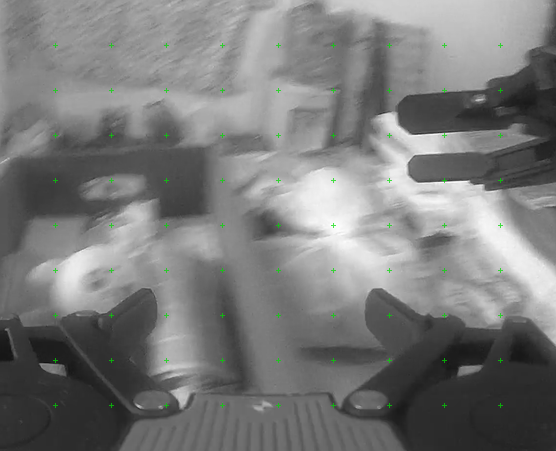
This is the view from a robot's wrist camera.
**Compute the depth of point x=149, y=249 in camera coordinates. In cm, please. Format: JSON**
{"value_cm": 35.7}

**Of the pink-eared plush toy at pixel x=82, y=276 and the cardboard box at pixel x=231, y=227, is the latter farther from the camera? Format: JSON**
{"value": true}

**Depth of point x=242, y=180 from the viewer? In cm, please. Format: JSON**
{"value_cm": 62.1}

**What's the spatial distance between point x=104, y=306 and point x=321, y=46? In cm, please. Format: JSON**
{"value_cm": 159.8}

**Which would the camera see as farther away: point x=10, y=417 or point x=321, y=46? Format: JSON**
{"value": "point x=321, y=46"}

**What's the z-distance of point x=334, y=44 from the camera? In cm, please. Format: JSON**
{"value_cm": 159.1}

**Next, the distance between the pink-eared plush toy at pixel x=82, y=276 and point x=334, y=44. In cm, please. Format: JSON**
{"value_cm": 165.1}

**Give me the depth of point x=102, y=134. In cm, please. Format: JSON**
{"value_cm": 168.4}

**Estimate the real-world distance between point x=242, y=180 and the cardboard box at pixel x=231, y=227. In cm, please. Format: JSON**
{"value_cm": 27.7}

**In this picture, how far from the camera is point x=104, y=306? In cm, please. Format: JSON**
{"value_cm": 28.2}

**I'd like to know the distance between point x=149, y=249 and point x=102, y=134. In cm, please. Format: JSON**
{"value_cm": 160.8}

